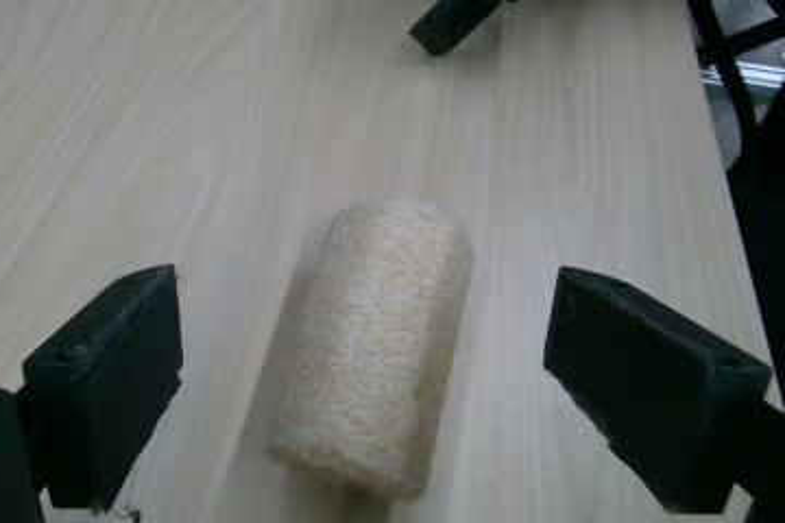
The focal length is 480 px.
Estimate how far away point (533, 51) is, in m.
0.253
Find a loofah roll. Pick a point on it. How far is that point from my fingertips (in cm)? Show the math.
Where the fingertips would meet: pixel (363, 293), depth ≈ 11.4 cm
Loofah roll: pixel (376, 347), depth ≈ 12.3 cm
Ahead = object depth - fingertip depth = 12.3 - 11.4 = 0.9 cm
Right of the fingertips ≈ 0.4 cm
Down from the fingertips ≈ 1.5 cm
Distance = √(ahead² + right² + down²) = √(0.9² + 0.4² + 1.5²) = 1.8 cm
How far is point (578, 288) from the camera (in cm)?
8.6
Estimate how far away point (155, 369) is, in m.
0.083
